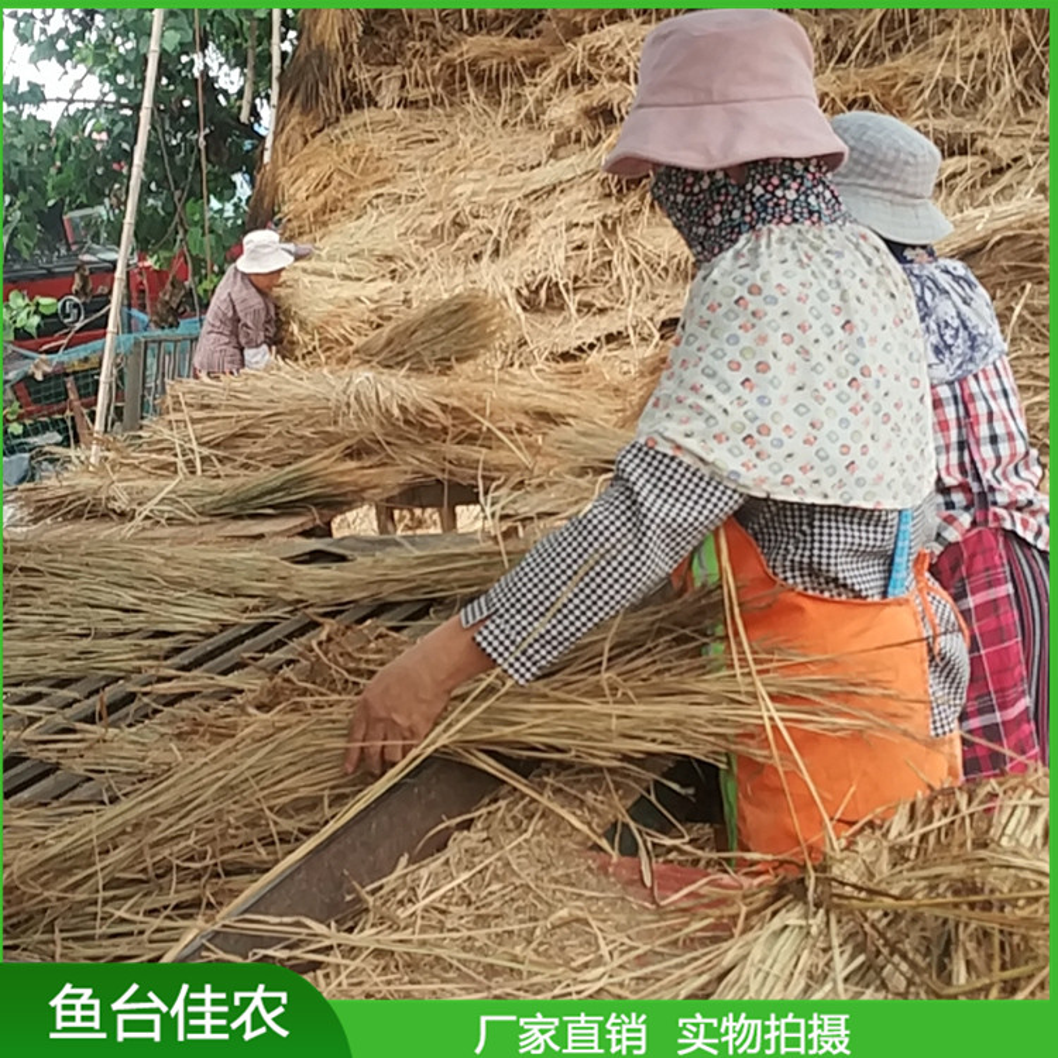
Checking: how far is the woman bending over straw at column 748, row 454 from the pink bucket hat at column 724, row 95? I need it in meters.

about 0.437 meters

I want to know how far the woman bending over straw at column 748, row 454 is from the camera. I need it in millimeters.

about 2232 millimeters

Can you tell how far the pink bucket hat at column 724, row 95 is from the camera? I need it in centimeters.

about 231.0 centimeters

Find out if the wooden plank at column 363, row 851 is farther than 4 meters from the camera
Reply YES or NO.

NO

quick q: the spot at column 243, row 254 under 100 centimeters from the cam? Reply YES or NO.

NO

